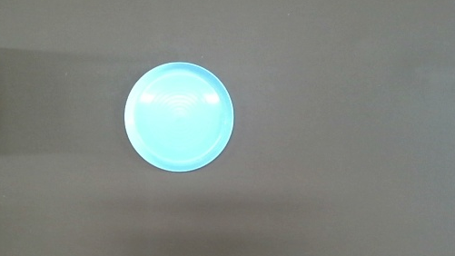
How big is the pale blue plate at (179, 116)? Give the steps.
True span: about 18.6 cm
Edge pixels: (178, 62), (178, 171)
Apparent span = 171 - 62 = 109 px
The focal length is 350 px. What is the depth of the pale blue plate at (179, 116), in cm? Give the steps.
Depth = focal length * true span / apparent span = 350 * 18.6 / 109 = 59.7 cm
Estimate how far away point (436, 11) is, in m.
0.591
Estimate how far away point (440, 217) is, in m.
0.616
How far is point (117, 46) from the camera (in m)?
0.602
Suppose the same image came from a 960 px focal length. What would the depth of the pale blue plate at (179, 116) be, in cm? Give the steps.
Depth = focal length * true span / apparent span = 960 * 18.6 / 109 = 163.8 cm
